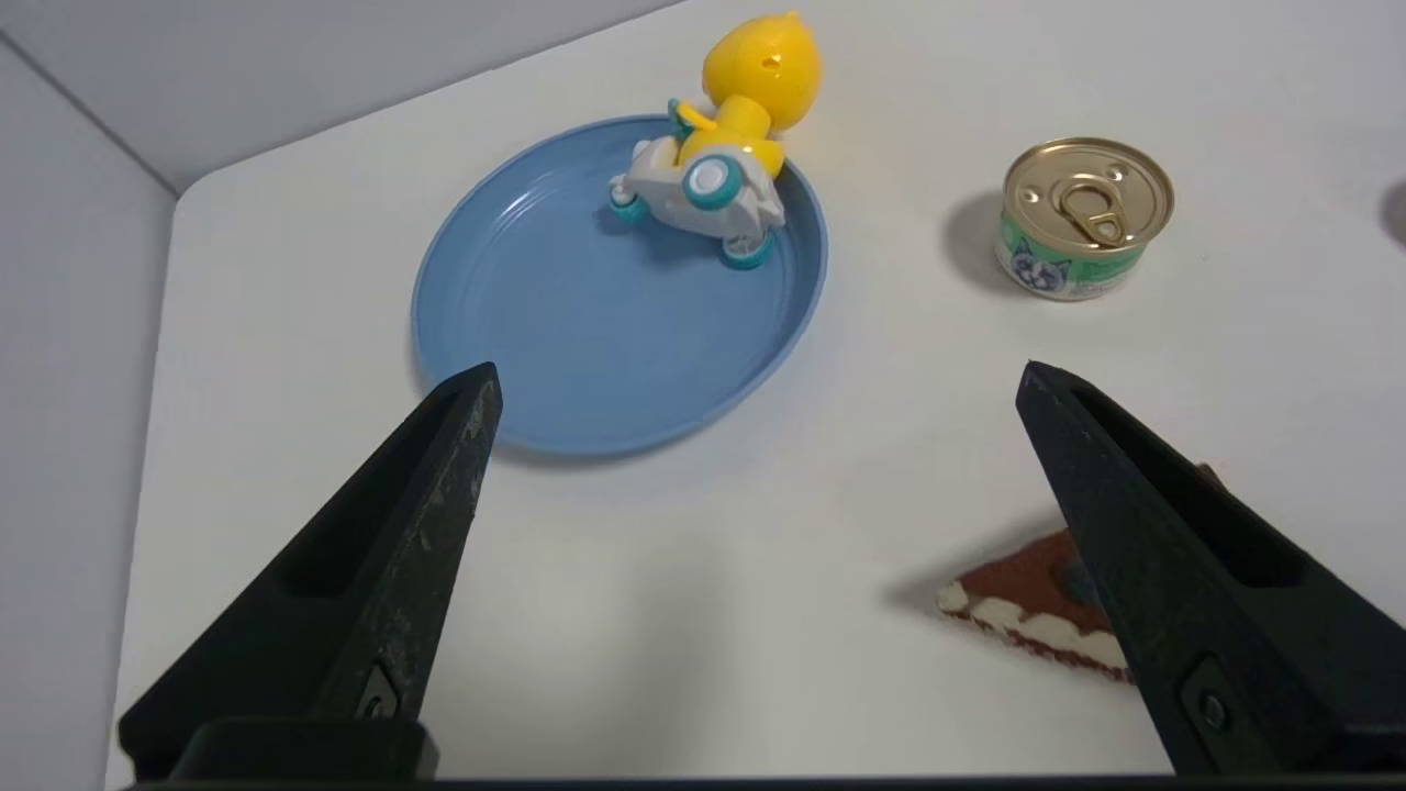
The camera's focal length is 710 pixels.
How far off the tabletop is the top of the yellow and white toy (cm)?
6.8 centimetres
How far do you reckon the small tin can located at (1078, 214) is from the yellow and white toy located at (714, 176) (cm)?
15.0 centimetres
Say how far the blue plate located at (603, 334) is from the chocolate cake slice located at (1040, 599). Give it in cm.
21.6 centimetres
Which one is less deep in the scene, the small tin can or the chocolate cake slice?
the chocolate cake slice
